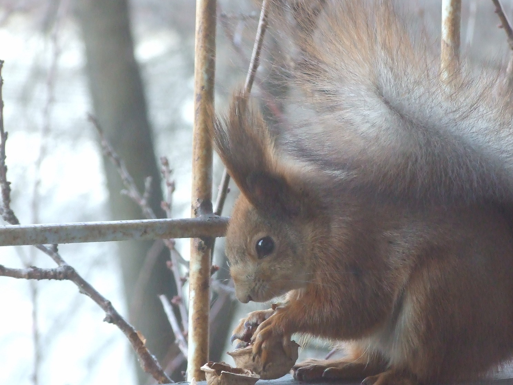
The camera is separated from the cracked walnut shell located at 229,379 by 57.4 centimeters.
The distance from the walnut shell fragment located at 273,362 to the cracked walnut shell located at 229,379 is 3.2 centimeters.
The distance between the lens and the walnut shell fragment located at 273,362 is 59.7 centimeters.
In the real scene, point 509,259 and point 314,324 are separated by 11.2 centimeters, point to point.
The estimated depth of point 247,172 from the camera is 63.1 centimeters.
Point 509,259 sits 61.3 centimeters from the camera.
